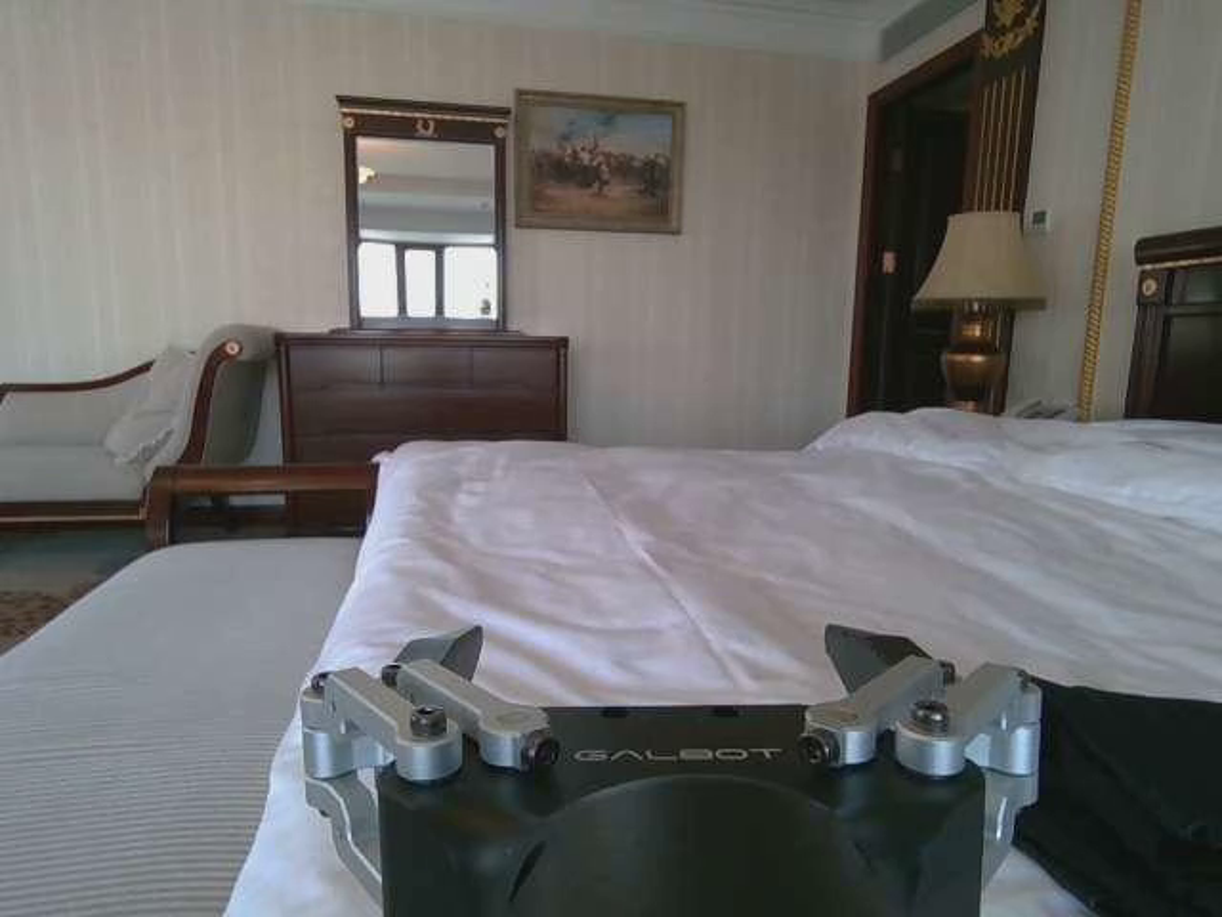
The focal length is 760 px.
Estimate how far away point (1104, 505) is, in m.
1.132
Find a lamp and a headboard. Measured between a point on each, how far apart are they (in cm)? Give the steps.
Lamp: at (982, 277), depth ≈ 249.3 cm
Headboard: at (1177, 342), depth ≈ 211.8 cm
Difference in the image plane ≈ 46.3 cm
Depth difference = 249.3 − 211.8 = 37.5 cm
Total distance = √(difference in the image plane² + depth difference²) = √(46.3² + 37.5²) = 59.6 cm
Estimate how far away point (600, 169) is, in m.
3.520
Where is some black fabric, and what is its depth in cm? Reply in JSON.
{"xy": [1121, 826], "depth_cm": 37.6}
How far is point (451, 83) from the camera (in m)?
3.340
